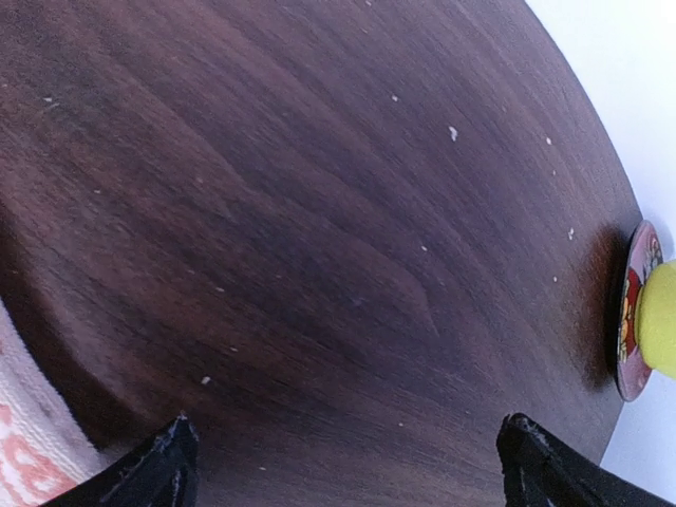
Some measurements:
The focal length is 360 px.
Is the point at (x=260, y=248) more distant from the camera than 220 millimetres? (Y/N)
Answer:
N.
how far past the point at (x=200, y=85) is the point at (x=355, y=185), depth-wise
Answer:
24 millimetres.
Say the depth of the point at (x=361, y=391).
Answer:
122 millimetres.
